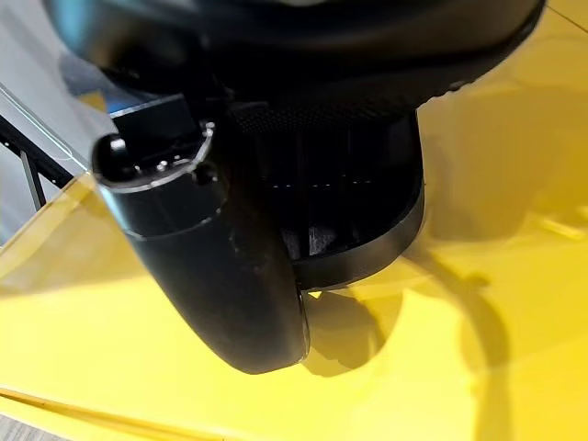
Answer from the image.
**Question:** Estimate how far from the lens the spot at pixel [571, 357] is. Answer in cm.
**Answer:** 10.3 centimetres.

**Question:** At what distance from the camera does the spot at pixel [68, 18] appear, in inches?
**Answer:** 1.7 inches.

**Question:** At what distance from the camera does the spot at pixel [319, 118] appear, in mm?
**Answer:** 62 millimetres.

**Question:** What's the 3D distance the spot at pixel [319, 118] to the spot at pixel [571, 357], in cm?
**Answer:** 13.1 centimetres.

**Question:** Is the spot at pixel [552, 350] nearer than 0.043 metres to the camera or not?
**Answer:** Nope.

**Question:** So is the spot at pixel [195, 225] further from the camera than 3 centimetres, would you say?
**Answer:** Yep.

